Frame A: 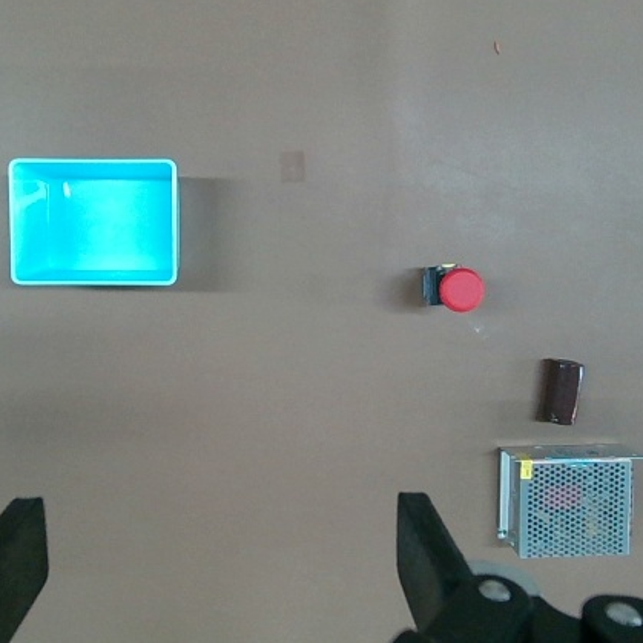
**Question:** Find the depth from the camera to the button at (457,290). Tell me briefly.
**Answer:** About 516 millimetres.

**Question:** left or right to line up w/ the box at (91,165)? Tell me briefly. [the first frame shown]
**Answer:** Confirmed: left.

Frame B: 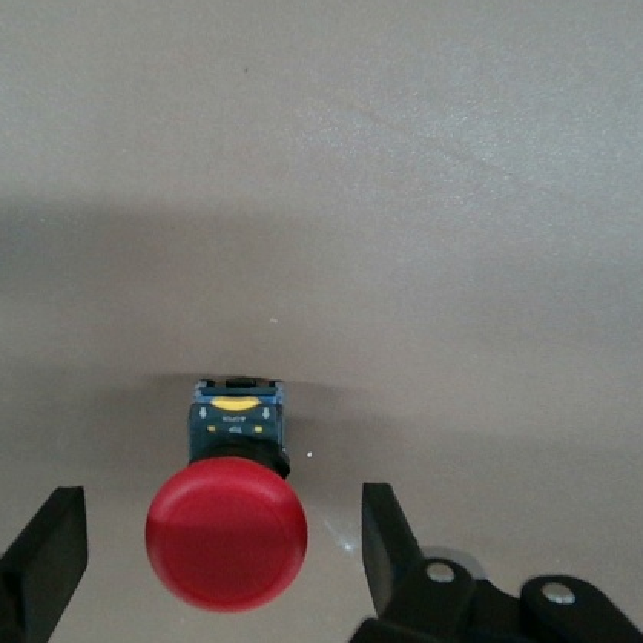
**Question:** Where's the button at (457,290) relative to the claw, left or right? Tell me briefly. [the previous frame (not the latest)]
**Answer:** Right for the button at (457,290).

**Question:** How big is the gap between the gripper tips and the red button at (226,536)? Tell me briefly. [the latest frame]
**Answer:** Distance is 24 millimetres.

